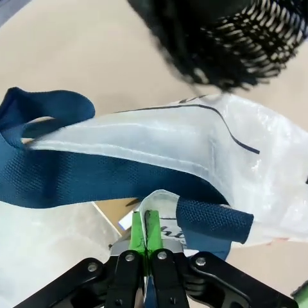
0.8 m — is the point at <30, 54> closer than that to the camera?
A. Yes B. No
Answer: A. Yes
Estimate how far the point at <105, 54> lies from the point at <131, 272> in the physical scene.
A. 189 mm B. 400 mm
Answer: B. 400 mm
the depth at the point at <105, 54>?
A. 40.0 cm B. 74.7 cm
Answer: A. 40.0 cm
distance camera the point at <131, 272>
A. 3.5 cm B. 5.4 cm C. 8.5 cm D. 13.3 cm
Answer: C. 8.5 cm
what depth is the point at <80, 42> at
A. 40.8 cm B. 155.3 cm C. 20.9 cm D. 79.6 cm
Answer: A. 40.8 cm
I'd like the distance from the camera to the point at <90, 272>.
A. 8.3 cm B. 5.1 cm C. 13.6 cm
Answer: A. 8.3 cm
